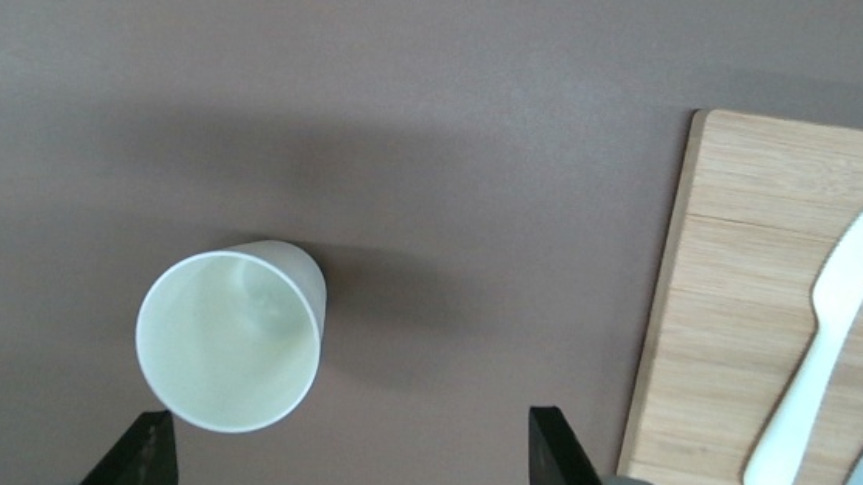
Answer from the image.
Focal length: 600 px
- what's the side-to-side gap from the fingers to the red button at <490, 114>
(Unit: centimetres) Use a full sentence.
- I can't tell, because I don't see any red button.
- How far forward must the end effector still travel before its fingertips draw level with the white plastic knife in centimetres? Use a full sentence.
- In the pointing direction, the distance still to close between the jaws and the white plastic knife is 12.0 cm.
